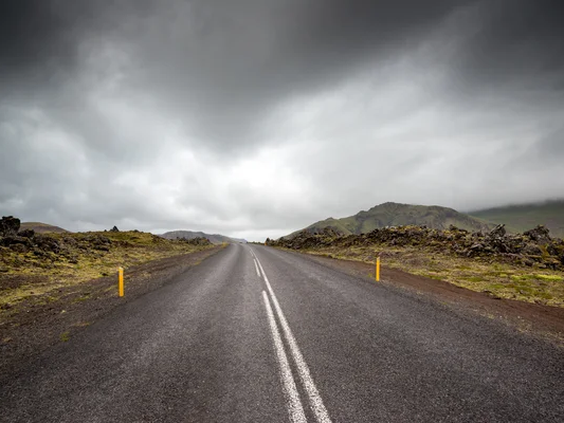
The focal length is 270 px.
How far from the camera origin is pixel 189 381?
449 cm

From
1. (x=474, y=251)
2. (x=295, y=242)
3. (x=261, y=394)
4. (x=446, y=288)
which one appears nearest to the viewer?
(x=261, y=394)

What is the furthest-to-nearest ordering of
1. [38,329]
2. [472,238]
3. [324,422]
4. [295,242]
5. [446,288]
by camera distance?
[295,242] > [472,238] > [446,288] > [38,329] > [324,422]

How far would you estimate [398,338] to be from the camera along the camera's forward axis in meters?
6.00

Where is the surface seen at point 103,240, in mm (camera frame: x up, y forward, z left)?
(-3744, 33715, 22147)

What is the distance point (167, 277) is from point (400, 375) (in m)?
14.2

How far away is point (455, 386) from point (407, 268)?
626 inches

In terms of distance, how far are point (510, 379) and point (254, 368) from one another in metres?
4.37

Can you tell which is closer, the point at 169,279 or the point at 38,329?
the point at 38,329

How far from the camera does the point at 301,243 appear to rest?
59.5 meters

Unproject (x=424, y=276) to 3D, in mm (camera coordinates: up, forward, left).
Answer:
(-3924, 15485, -8515)

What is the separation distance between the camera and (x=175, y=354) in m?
5.53

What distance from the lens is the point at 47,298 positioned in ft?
37.3

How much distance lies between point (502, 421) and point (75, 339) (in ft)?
27.8

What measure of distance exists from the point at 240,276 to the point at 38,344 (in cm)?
992

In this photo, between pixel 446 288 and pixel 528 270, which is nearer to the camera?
pixel 446 288

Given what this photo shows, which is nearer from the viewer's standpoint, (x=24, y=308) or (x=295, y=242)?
(x=24, y=308)

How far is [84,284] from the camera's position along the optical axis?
1434 cm

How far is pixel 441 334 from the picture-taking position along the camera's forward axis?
20.4 ft

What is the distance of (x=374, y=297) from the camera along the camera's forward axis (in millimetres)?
9958

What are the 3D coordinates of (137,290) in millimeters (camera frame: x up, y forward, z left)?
(-3671, 12409, 6634)

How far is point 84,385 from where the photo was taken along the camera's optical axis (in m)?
4.53

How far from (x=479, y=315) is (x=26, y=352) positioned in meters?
11.7
